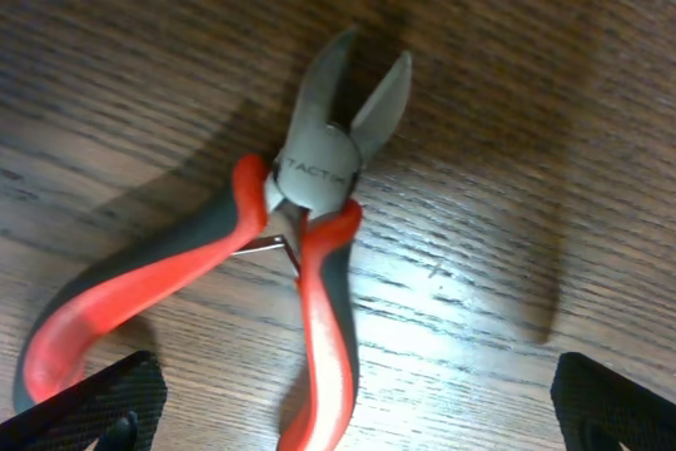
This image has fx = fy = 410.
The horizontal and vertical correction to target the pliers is 8 mm to the left and 48 mm up.
